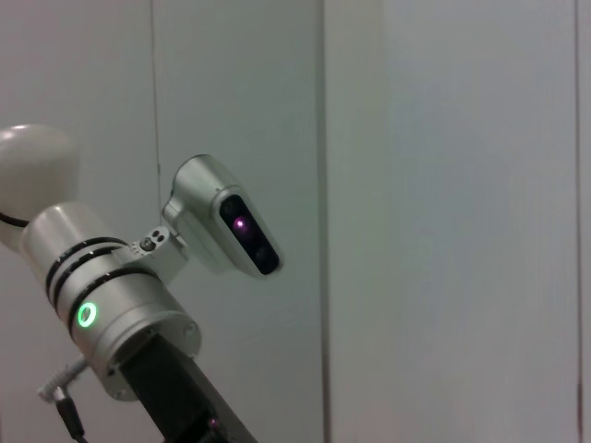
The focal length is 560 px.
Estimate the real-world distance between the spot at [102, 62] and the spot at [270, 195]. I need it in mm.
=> 438 mm
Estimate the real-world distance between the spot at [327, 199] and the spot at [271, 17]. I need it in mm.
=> 401 mm
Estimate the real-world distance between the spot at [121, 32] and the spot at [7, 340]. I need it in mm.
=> 676 mm
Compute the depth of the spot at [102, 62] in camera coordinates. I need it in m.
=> 1.156 m
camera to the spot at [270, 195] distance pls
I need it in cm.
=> 121.4 cm
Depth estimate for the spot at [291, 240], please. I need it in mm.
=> 1226 mm
